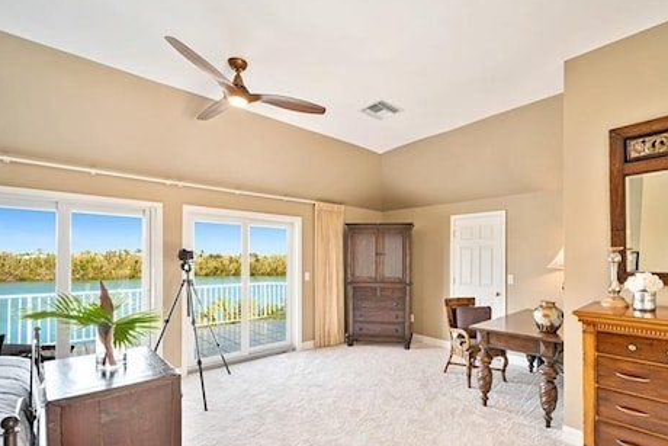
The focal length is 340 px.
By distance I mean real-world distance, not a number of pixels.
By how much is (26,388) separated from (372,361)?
3.47m

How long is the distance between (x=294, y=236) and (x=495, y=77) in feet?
11.1

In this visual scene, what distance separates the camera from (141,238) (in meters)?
4.09

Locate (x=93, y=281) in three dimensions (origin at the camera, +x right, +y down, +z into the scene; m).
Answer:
(-2.45, 0.64, 3.82)

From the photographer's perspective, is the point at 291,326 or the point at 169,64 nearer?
the point at 169,64

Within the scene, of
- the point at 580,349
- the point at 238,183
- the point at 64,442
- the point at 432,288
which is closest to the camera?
the point at 64,442

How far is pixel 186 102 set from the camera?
3.80 m

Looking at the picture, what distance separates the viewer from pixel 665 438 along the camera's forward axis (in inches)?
60.1

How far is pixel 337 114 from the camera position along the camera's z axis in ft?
13.5

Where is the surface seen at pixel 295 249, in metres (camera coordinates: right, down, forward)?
(-0.54, 0.44, 5.30)

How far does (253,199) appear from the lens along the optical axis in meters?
4.89

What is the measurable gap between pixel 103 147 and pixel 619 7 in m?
4.31

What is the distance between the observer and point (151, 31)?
2.82m

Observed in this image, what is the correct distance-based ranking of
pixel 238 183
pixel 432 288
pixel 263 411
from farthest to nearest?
pixel 432 288, pixel 238 183, pixel 263 411

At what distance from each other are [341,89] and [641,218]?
270cm

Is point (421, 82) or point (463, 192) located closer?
point (421, 82)

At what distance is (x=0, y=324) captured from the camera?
10.9ft

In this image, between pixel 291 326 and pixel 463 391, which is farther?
pixel 291 326

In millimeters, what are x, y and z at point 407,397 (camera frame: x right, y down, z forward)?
(749, 1763, 3239)

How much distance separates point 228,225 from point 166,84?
179cm

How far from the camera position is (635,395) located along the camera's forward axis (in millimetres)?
1650

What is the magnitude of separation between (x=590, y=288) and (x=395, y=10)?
92.5 inches

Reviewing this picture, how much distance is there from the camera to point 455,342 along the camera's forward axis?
12.2 feet
